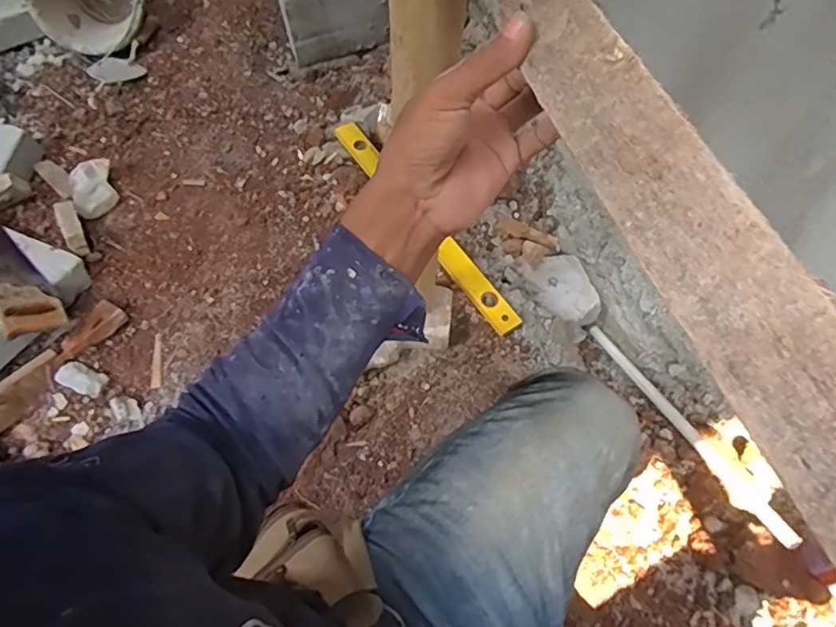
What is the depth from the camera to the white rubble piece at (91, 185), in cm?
118.7
